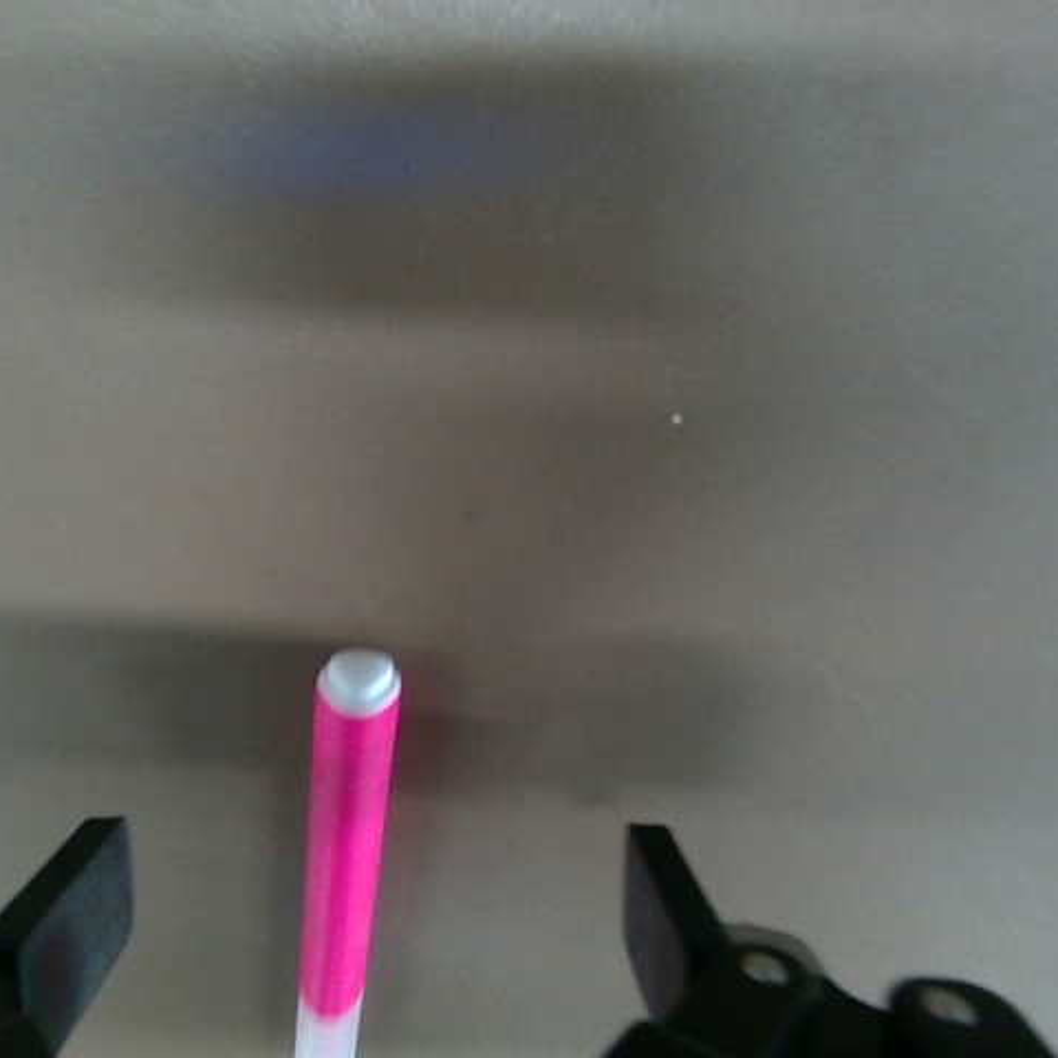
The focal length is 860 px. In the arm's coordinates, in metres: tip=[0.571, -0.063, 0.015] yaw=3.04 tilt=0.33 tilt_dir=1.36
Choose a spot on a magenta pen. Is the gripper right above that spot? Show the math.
Magenta pen: at (347, 865)
Going straight down, the gripper lands at: (390, 798)
Offset right in the image ≈ -0.009 m
Offset up in the image ≈ -0.016 m
Image right, in the arm's axes = (cos(yaw), sin(yaw)) = (cos(3.04), sin(3.04)) = (-0.995, 0.101)
Image up, in the arm's axes = (-sin(yaw), cos(yaw)) = (-0.101, -0.995)
Move = offset right × image right + offset up × image up = -0.009 × (-0.995, 0.101) + (-0.016) × (-0.101, -0.995) = (0.011, 0.015) m
New position = tip + move = (0.571, -0.063) + (0.011, 0.015) = (0.582, -0.048) m
Length of the move = √(0.011² + 0.015²) = 0.019 m
Lined up (within 0.02 m)? 0.019 < 0.02, so yes
